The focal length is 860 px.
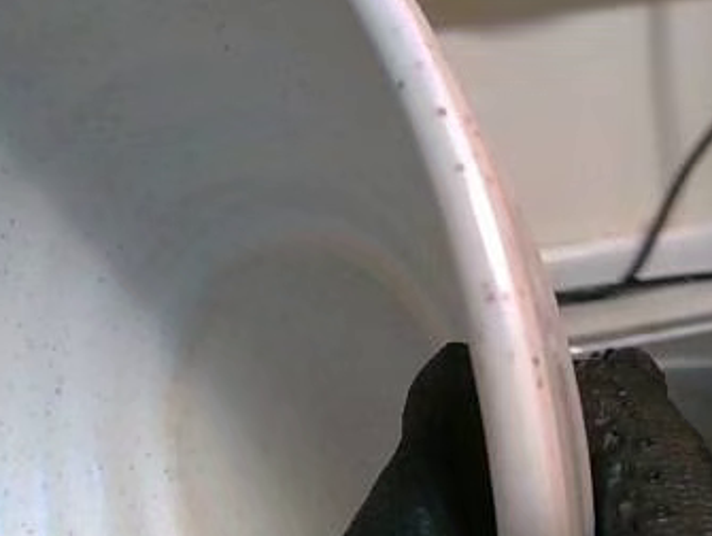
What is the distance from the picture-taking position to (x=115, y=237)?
15.6 cm

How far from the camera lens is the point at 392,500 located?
66 mm

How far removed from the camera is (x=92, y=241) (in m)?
0.157

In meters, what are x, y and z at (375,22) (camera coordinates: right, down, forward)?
(0.002, -0.018, 0.063)

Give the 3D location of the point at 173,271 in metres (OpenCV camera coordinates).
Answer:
(-0.031, 0.001, 0.154)

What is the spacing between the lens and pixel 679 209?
512mm

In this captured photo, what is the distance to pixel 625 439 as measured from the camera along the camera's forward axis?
0.215 feet

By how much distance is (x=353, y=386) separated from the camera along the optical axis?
0.435ft

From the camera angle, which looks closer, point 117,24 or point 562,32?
point 117,24

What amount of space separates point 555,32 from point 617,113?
0.197ft

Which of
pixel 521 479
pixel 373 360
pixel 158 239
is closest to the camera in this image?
pixel 521 479

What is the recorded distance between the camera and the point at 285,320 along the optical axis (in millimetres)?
142

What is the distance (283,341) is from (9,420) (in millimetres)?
57

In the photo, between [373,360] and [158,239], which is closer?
[373,360]

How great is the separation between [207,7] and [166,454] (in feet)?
0.259

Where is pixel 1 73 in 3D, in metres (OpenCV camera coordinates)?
(-0.056, -0.031, 0.147)

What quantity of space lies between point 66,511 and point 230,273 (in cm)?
5.5

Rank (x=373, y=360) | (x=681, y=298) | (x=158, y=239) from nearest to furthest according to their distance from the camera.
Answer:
(x=373, y=360) → (x=158, y=239) → (x=681, y=298)

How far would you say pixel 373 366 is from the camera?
0.129 meters

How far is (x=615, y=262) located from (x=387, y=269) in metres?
0.419

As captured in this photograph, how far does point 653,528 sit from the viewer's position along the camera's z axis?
5.8cm

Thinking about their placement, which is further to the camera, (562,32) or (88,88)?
(562,32)

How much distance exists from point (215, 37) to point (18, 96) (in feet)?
0.141
